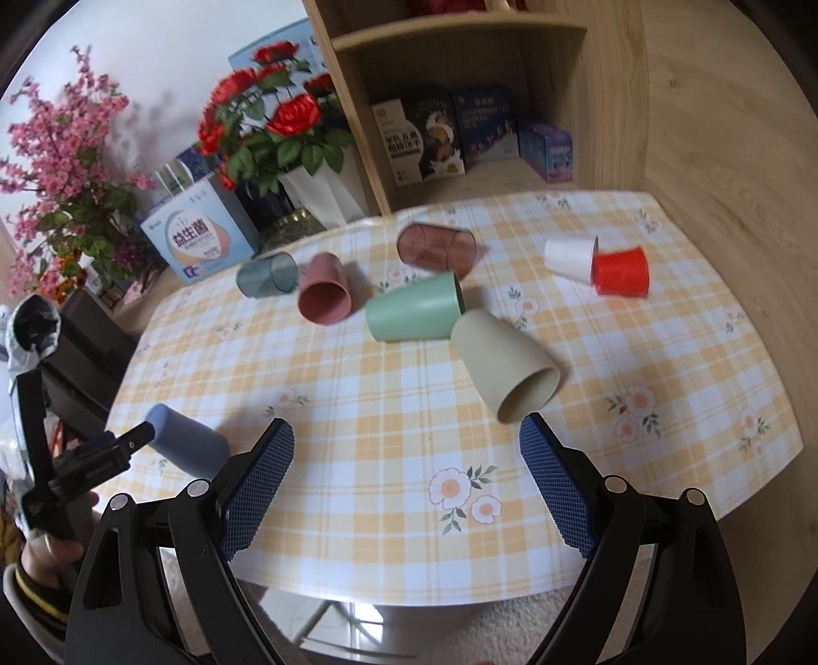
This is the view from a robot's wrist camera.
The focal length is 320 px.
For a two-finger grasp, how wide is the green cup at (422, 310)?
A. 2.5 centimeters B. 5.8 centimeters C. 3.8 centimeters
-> B.
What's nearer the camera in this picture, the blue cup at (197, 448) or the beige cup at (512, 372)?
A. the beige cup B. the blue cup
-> A.
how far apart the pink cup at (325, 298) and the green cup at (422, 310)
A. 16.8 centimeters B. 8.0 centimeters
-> A.
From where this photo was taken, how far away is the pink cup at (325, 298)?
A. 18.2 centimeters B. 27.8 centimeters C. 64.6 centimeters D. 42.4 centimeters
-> D.
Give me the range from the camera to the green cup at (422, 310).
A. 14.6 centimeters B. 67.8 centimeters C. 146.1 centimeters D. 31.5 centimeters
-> D.
